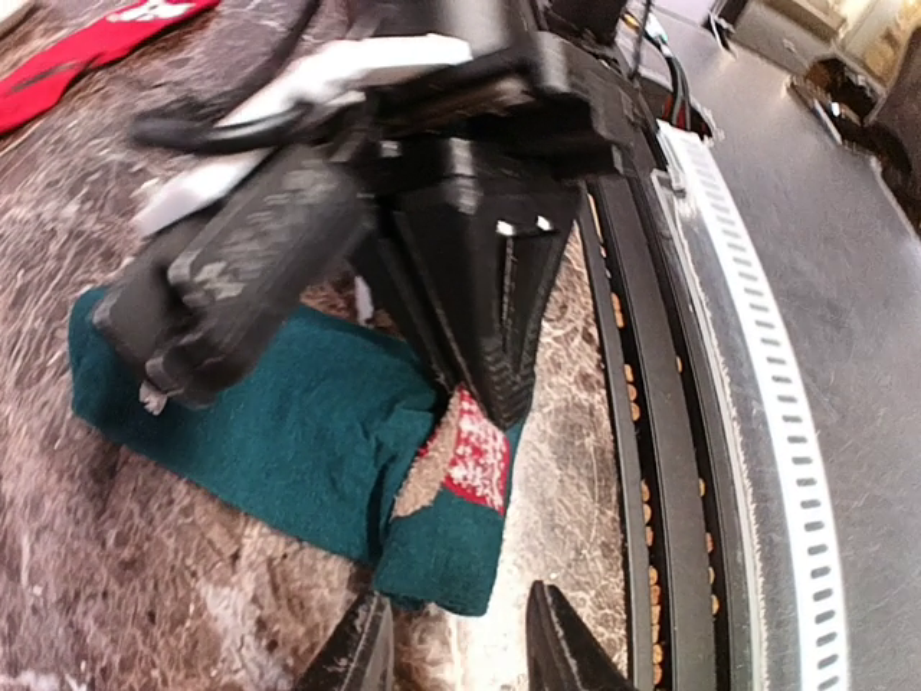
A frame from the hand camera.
- Along the gripper's forward direction, how far do the fingertips have left to the dark teal fabric sock at (311, 445) in centimetres? Number only.
= 6
- Left of the end effector or right of it, where's the dark teal fabric sock at (311, 445)?
= left
